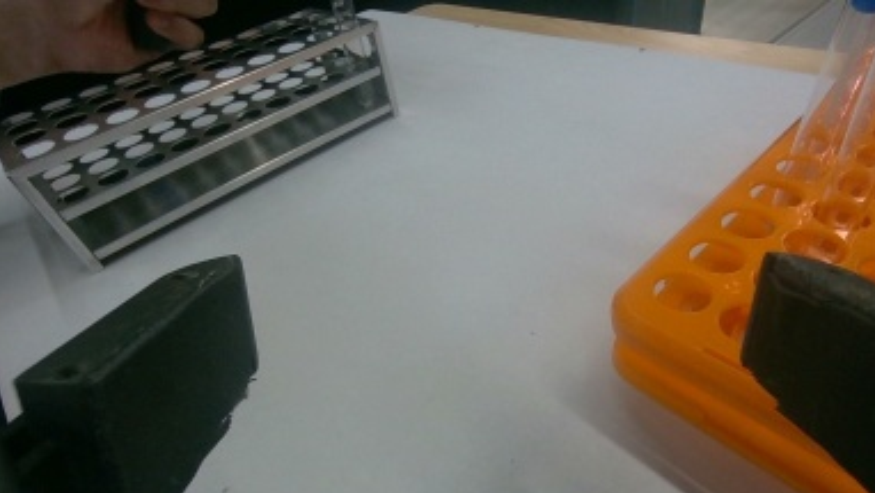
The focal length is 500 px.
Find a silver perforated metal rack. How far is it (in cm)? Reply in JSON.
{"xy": [136, 150], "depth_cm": 32.1}
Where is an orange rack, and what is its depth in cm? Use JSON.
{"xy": [679, 310], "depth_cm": 15.7}
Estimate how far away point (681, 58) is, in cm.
40.7
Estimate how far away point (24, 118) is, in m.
0.313
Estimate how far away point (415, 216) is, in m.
0.299
